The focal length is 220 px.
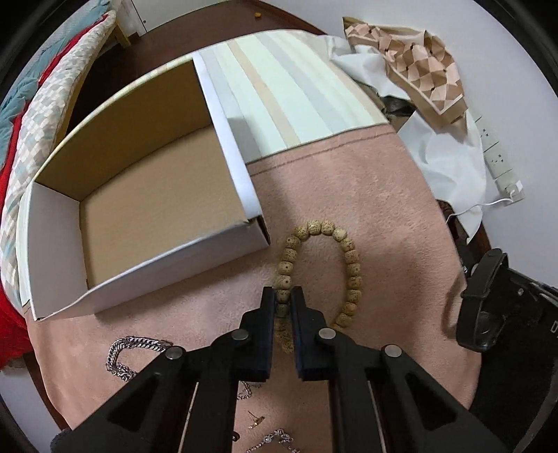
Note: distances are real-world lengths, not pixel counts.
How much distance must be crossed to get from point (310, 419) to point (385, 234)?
13.2 centimetres

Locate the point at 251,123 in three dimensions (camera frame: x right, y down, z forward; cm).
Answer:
(-2.2, -8.4, 14.2)

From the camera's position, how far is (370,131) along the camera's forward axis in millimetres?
141

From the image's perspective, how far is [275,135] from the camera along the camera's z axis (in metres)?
0.140

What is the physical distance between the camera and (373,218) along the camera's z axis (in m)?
0.127

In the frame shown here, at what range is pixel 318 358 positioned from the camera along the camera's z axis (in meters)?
0.064

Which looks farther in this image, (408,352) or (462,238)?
(462,238)

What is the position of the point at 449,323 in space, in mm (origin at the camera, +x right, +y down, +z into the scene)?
(125, 65, 112)

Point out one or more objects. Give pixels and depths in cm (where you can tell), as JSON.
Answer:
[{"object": "wooden bead bracelet", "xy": [319, 275]}, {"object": "cardboard box", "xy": [140, 195], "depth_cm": 12.9}]

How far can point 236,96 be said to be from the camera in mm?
148

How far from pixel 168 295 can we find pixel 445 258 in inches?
7.52

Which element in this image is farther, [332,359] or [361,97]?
[361,97]

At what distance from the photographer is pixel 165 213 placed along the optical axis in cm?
12.7

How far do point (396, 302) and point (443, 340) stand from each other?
59 millimetres

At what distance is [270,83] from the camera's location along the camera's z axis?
0.498 feet

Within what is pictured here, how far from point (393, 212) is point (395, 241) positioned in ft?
0.065

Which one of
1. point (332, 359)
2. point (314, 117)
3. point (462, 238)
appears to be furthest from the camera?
point (462, 238)

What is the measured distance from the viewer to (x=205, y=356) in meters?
0.062
